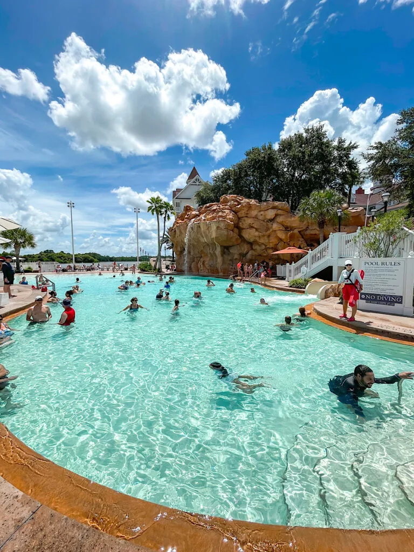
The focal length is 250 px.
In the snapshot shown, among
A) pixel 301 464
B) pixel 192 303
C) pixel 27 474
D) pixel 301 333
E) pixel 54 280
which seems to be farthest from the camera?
pixel 54 280

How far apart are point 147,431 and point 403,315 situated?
8.83 meters

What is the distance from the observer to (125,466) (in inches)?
126

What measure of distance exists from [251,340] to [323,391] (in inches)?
125

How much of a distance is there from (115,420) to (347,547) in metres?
3.48

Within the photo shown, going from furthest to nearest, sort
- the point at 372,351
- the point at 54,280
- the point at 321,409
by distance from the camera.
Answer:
the point at 54,280 → the point at 372,351 → the point at 321,409

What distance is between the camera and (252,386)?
5062mm

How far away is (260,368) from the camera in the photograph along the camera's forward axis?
593cm

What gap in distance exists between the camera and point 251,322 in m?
9.90

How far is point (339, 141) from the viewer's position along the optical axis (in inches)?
1196

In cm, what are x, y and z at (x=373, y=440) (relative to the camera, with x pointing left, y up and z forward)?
(-232, -229, 345)

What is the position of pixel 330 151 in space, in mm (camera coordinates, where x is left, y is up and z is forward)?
(-14894, 15024, 29969)

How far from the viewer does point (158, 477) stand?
9.96ft

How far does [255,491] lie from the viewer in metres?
2.83

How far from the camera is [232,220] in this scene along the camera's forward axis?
26688 millimetres

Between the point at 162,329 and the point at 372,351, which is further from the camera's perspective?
the point at 162,329

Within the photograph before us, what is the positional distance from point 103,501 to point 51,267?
52203 mm

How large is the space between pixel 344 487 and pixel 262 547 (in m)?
1.54

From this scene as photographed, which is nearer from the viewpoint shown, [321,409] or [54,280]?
[321,409]

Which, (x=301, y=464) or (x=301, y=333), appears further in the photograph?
(x=301, y=333)

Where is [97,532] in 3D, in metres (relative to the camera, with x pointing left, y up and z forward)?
(0.80, -1.86, 1.80)

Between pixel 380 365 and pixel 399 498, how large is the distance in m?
3.68

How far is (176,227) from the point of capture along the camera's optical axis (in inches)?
1373
